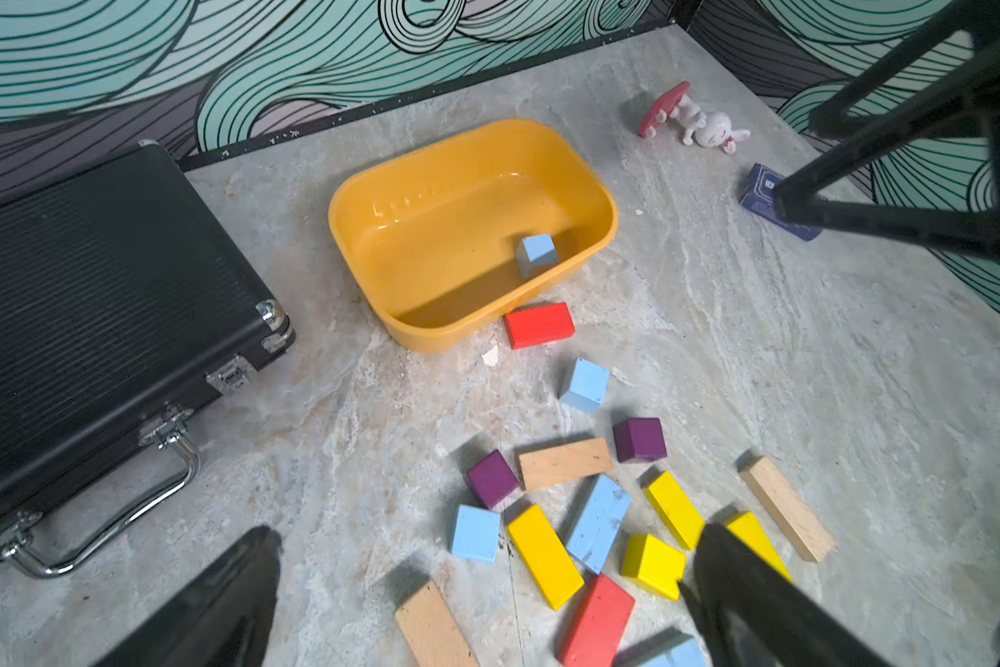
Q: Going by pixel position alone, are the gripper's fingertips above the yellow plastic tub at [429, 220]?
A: no
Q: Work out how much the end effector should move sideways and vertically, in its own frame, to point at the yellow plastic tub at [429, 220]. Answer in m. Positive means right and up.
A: -0.059, -0.038
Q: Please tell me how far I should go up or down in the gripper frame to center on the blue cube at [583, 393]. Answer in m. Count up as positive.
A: -0.132
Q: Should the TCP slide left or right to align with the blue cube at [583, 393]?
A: right
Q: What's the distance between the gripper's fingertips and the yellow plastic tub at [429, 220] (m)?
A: 0.366
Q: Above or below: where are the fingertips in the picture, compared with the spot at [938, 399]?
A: below
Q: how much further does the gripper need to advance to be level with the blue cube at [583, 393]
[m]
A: 0.214
